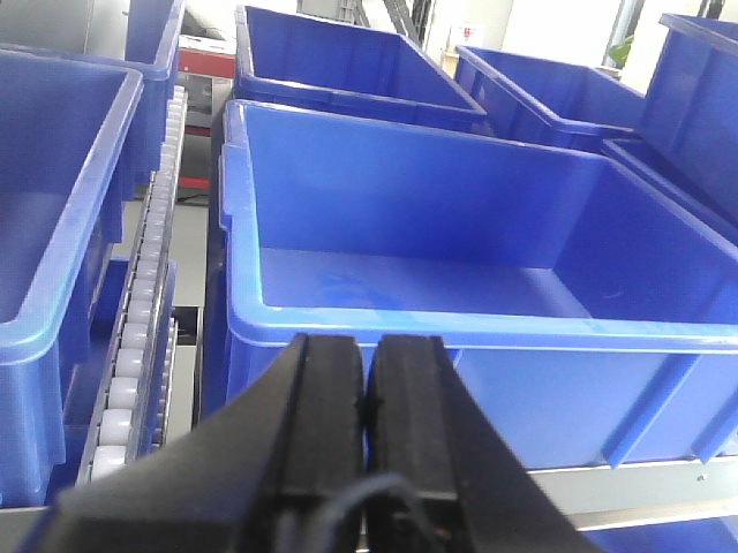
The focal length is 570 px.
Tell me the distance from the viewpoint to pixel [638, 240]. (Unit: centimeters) 64.1 cm.
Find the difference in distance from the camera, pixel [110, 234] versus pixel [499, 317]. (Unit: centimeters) 23.7 cm.
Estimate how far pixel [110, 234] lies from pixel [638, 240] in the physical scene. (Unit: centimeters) 57.7 cm.
